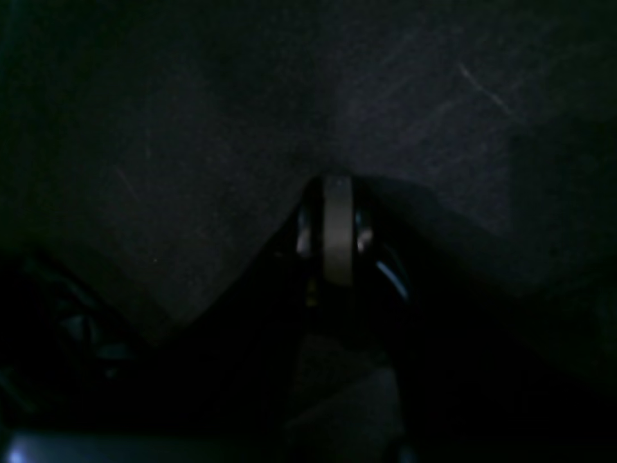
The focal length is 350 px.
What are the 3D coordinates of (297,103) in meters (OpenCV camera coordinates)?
(-0.003, -0.044, 0.123)

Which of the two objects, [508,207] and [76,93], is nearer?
[508,207]

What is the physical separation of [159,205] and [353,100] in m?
0.102

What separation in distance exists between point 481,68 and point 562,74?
0.021 m

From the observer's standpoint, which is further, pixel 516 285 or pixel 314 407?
pixel 314 407

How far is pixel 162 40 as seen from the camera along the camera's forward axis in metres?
0.137

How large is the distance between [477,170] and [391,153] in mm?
28

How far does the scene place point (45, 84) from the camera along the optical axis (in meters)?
0.171

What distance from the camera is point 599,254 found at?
0.096m

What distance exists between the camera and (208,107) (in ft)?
0.456

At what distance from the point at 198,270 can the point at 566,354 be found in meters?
0.151

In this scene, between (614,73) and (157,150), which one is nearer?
(614,73)

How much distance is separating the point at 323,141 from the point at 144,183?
9.1 centimetres

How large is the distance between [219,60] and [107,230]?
0.358ft

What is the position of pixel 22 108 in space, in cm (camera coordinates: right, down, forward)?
(-13.7, -5.9, 18.3)

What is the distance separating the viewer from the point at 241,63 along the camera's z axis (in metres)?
0.127

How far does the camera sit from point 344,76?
113 mm

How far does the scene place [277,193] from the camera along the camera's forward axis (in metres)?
0.138

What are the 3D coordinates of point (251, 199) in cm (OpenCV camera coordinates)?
(-2.2, -1.3, 14.5)

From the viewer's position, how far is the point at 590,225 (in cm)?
9.5

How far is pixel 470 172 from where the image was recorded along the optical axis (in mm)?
105
